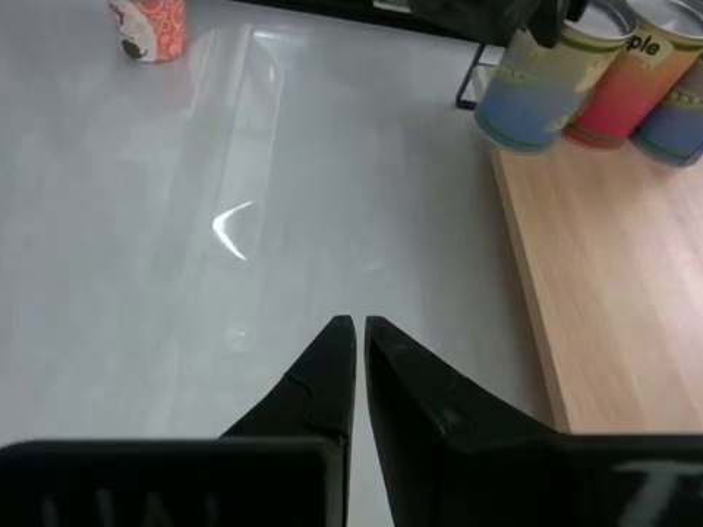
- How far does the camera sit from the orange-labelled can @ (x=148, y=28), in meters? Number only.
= 0.397
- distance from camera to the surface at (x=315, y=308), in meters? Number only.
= 0.318
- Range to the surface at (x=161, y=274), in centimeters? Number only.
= 31.0
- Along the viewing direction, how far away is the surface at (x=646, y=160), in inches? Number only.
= 15.7
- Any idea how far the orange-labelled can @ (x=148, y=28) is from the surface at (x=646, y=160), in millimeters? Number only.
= 427
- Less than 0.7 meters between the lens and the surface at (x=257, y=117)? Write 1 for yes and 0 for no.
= 1
